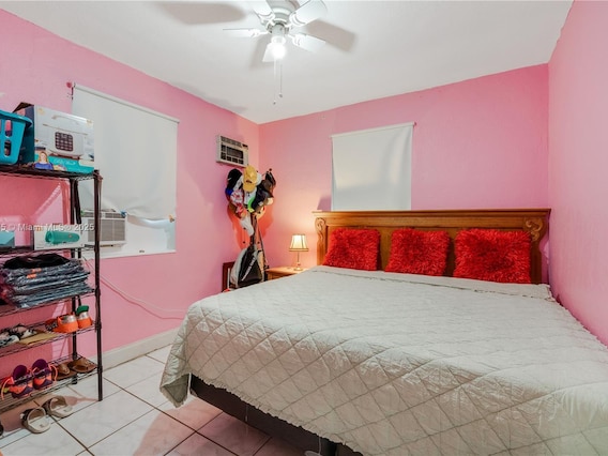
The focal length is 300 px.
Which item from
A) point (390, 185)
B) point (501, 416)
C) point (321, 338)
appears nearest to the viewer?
point (501, 416)

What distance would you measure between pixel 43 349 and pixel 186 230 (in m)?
1.41

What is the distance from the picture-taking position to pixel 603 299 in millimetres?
1369

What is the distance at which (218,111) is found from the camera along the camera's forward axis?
3348mm

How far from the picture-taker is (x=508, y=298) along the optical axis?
1.94 metres

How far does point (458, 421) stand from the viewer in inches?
38.0

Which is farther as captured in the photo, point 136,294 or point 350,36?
point 136,294

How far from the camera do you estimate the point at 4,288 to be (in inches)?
67.0

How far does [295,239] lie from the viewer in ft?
11.2

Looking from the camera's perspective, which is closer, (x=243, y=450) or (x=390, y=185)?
(x=243, y=450)

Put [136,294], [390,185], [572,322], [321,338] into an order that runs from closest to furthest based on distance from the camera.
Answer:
[321,338]
[572,322]
[136,294]
[390,185]

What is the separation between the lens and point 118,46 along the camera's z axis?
2203 mm

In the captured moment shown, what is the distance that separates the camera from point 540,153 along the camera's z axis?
2501mm

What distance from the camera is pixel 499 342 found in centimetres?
121

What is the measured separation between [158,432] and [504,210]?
288 cm

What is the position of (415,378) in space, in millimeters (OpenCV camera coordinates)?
(382, 514, 1046)

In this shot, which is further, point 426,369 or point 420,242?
point 420,242

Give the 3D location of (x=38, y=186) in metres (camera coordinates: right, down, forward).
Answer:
(-1.76, -0.27, 1.98)

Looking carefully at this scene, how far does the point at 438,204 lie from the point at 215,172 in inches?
91.2

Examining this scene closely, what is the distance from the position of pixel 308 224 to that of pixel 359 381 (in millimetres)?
2581

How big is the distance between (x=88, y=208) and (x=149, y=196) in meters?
0.51

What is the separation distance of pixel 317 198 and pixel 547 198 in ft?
6.95

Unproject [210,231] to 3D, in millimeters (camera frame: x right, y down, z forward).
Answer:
(-1019, 40, 3292)
